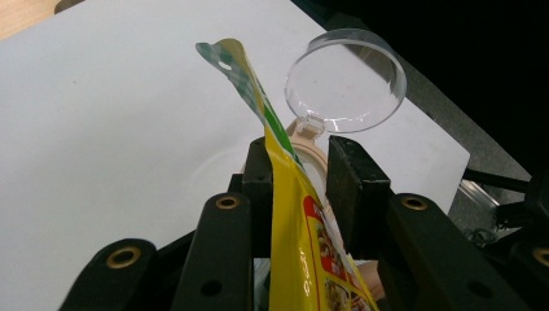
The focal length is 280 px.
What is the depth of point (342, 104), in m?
0.21
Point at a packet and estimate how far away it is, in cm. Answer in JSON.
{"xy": [317, 283], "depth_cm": 6.8}
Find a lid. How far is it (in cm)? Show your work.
Position in the image: (346, 80)
Opposite edges: (286, 80), (405, 80)
Size in pixels = 405 - 286 = 119 px
Physical size ≈ 7.6 cm
Distance = focal length · physical size / size in pixels = 280 · 7.6 / 119 = 17.9 cm
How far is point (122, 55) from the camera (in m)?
0.31
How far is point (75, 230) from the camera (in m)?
0.24
